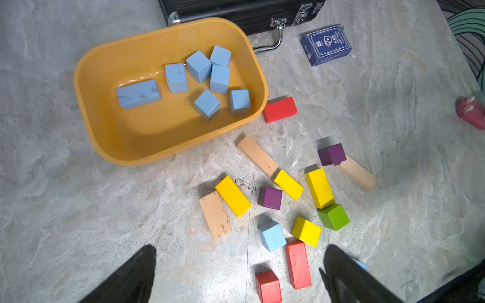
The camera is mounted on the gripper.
Along the gripper's pointing direction, how far is the fingertip plane from the yellow cube located at [305, 231], in centimeters? -> 12.3
Measured only along the gripper's pointing direction, how far away from the fingertips is the blue building block located at [139, 94], in centimeters? -> 22.3
The yellow cube located at [305, 231], relative to the gripper: left side or right side? -> right
Compute the distance along the gripper's forward axis from the finger tips to the yellow tray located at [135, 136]. Use centimeters. -> 19.7
Gripper needs to go left or right to reach the blue building block located at [139, 94]? -> left
